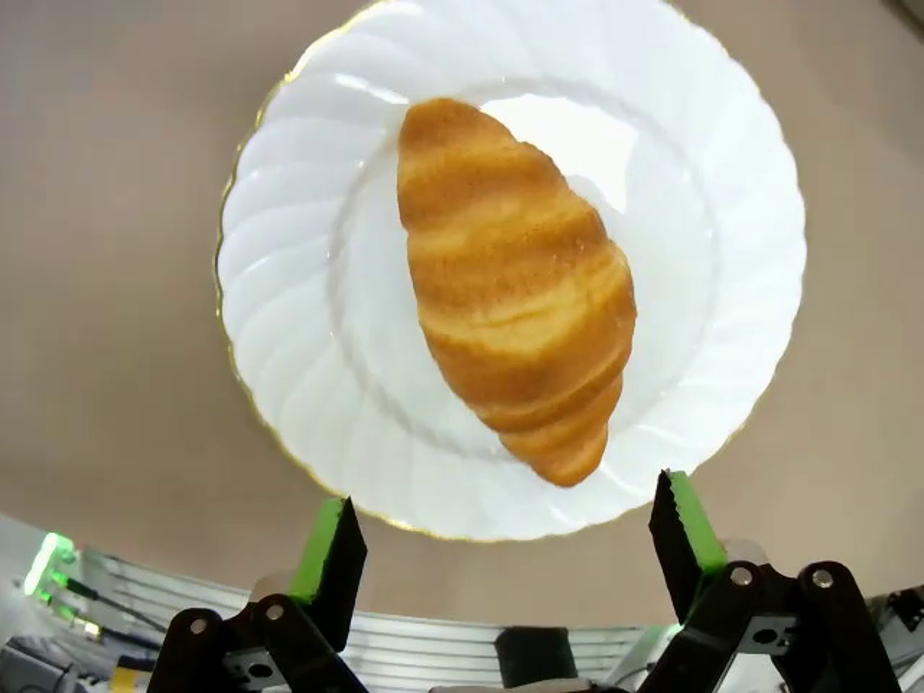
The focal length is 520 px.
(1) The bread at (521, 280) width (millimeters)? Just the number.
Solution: 67
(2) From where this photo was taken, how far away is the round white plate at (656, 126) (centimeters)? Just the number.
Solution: 15.9
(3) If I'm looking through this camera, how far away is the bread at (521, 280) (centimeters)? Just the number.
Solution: 14.4
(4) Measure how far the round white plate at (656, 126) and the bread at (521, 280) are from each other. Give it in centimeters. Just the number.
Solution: 7.8
